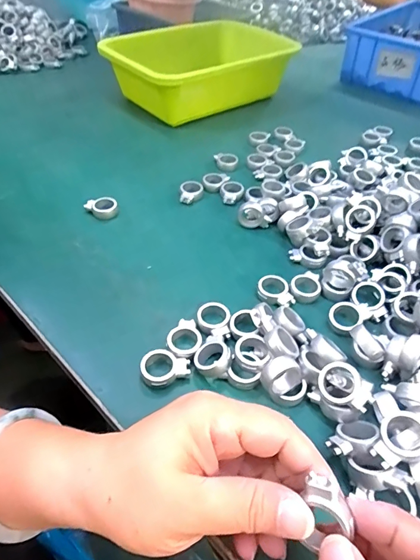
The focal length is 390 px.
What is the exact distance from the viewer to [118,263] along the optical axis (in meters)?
0.349

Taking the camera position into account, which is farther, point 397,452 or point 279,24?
point 279,24

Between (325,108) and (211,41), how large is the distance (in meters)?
0.237

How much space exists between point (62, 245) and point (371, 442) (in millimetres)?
293

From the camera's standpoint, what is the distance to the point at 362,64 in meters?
0.655

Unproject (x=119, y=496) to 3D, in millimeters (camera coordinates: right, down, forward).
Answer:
(-38, 92, 166)

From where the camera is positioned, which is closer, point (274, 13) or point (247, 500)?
point (247, 500)

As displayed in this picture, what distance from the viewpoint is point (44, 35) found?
731mm

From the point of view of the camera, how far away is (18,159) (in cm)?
46.5

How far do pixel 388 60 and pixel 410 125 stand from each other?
131 millimetres

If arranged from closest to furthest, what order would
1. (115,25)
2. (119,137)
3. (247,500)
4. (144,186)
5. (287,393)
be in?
(247,500)
(287,393)
(144,186)
(119,137)
(115,25)

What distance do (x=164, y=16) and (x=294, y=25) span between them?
28.0cm

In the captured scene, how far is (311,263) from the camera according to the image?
1.159ft

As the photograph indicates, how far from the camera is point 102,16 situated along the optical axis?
0.802 metres

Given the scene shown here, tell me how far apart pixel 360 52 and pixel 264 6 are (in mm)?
323

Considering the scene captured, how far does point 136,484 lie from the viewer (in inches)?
6.49

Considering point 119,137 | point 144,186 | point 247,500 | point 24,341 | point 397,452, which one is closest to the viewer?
point 247,500

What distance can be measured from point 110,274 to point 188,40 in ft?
1.649

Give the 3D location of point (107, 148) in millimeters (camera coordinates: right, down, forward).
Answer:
(-132, -170, 502)

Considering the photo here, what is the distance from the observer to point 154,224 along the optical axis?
393 mm

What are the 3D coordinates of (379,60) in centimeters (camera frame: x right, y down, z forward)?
(27.7, -35.8, 63.5)

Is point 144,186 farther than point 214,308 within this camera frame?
Yes

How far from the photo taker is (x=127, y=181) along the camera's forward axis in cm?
43.7
